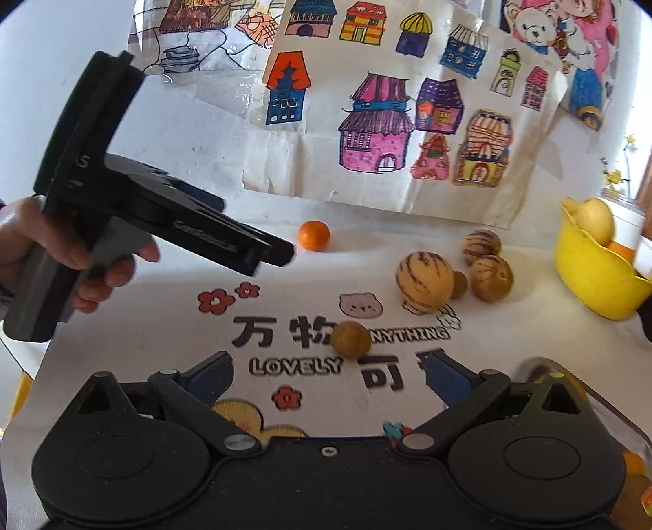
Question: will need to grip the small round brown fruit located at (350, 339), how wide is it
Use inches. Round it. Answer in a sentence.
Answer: Measured across, the small round brown fruit located at (350, 339) comes to 1 in.

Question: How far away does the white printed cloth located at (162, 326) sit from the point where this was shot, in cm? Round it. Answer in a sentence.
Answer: The distance between the lens and the white printed cloth located at (162, 326) is 21 cm.

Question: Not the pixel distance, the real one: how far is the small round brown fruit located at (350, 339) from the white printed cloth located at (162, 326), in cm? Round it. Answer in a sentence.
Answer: The estimated distance from the white printed cloth located at (162, 326) to the small round brown fruit located at (350, 339) is 14 cm.

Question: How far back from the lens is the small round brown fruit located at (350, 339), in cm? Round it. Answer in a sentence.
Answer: The estimated depth of the small round brown fruit located at (350, 339) from the camera is 21 cm.

